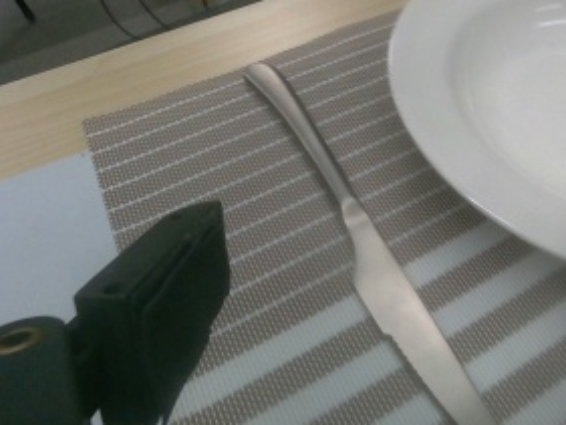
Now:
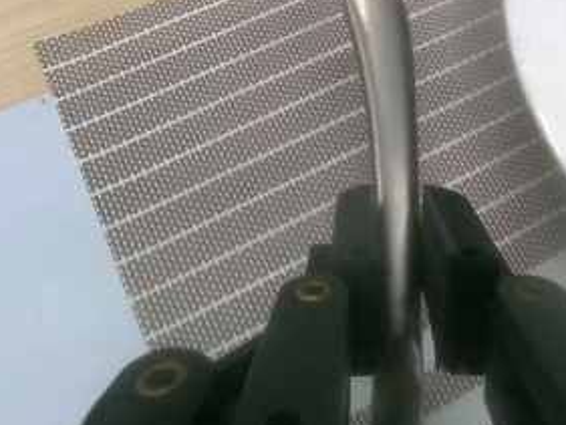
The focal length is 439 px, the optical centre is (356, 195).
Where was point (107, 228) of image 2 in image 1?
[116, 232]
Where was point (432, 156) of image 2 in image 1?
[355, 179]
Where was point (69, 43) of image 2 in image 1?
[106, 120]
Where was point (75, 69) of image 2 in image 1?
[108, 135]
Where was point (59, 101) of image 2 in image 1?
[94, 154]
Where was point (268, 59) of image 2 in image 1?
[242, 124]
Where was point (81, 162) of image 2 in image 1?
[103, 191]
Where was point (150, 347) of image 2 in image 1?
hidden
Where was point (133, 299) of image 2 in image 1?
hidden
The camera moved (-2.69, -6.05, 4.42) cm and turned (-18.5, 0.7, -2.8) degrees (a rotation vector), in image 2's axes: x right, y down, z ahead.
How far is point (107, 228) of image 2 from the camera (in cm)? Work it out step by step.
Same point in image 1: (116, 232)
Lens distortion: small
Corrected for the turn = (116, 232) rotated by (18.5, -0.7, 2.8) degrees = (104, 75)
Shift in y = 75 - 228 = -153 px
Pixels from centre = 75 - 195 = -120 px
Depth = (focal length * move down - pixels from centre * move ahead) / shift = (439 * (-6.05) - (-120) * 4.42) / (-153) = (-2655.95 - (-530.4)) / (-153) = -2125.55 / (-153) = 13.9 cm
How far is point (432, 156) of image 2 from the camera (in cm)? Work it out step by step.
Same point in image 1: (355, 179)
Lens distortion: small
Corrected for the turn = (355, 179) rotated by (18.5, -0.7, 2.8) degrees = (354, 30)
Shift in y = 30 - 156 = -126 px
Pixels from centre = 30 - 195 = -165 px
Depth = (focal length * move down - pixels from centre * move ahead) / shift = (439 * (-6.05) - (-165) * 4.42) / (-126) = (-2655.95 - (-729.3)) / (-126) = -1926.65 / (-126) = 15.3 cm
